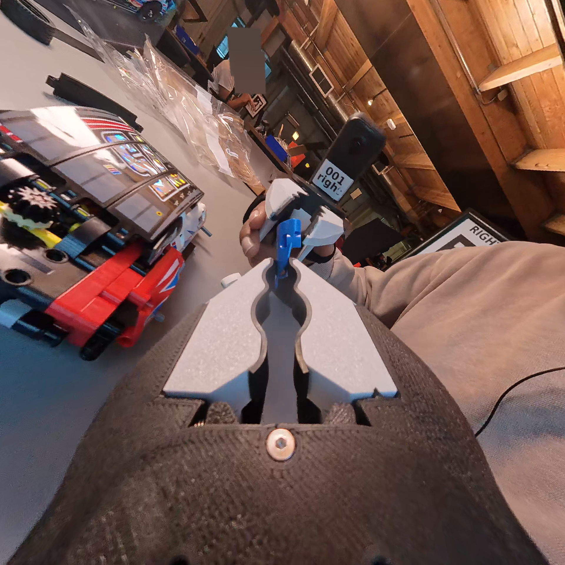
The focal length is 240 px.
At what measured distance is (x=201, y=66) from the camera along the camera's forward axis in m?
1.188

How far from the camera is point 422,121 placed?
3.737 m

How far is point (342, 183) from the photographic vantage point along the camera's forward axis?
266mm

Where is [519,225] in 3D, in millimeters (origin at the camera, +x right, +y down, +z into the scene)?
(3789, -915, 3789)

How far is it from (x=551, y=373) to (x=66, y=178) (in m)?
0.361

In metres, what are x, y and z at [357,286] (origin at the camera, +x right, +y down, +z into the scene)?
(0.129, 0.007, 0.405)

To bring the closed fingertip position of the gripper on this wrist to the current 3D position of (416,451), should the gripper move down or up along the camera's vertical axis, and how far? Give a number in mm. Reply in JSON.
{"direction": "down", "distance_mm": 50}

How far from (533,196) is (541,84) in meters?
1.572

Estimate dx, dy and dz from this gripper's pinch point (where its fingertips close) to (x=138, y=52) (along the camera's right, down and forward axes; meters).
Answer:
(-0.257, -0.395, 0.270)

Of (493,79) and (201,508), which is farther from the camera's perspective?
(493,79)

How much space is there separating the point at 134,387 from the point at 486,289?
1.271 ft

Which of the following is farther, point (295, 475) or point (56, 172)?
point (56, 172)

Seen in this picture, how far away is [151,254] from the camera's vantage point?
0.392 ft

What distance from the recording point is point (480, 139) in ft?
10.908

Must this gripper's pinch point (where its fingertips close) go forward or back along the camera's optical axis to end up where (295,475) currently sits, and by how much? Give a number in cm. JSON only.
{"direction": "back", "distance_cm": 10.7}

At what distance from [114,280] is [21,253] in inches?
1.15

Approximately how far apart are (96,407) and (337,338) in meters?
0.117

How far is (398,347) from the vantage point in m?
0.078

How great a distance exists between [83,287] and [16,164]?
0.056 meters

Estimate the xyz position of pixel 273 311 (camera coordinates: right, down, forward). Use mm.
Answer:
(-11, 39, 313)

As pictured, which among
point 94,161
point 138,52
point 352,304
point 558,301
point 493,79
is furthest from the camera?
point 493,79

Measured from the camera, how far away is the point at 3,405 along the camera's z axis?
91 millimetres

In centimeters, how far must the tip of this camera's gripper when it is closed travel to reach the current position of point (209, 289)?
11.4

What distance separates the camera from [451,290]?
32.9cm

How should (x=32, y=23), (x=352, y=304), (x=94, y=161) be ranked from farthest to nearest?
(x=32, y=23)
(x=94, y=161)
(x=352, y=304)

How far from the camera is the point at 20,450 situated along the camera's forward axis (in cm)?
8.7

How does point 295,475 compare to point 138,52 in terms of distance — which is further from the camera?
point 138,52
